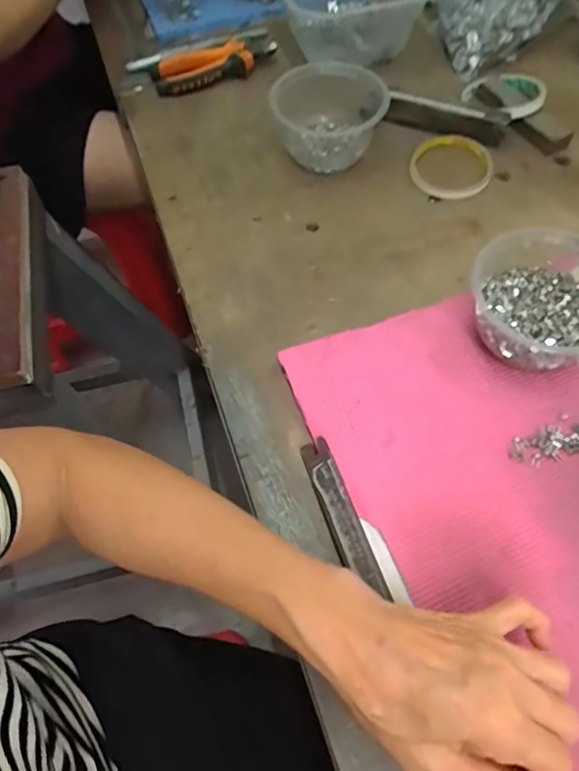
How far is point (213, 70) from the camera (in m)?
0.629
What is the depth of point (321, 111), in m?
0.515
